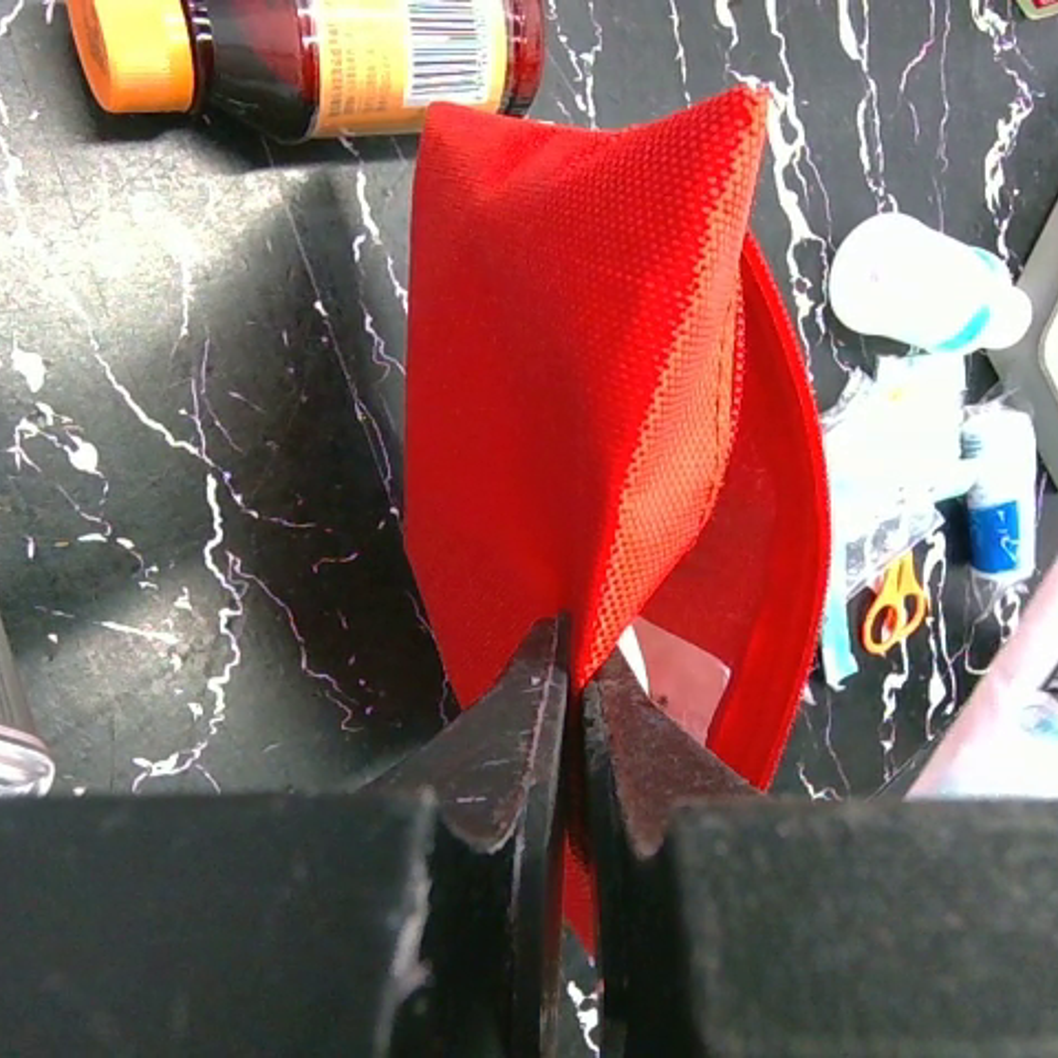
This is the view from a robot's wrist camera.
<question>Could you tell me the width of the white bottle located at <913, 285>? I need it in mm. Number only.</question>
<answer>40</answer>
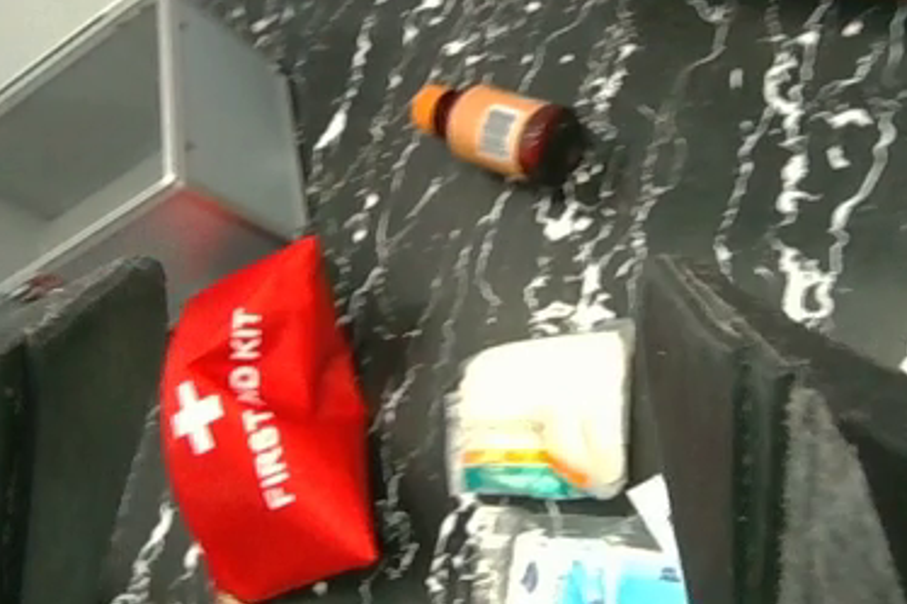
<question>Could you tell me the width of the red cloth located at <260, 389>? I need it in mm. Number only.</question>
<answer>106</answer>
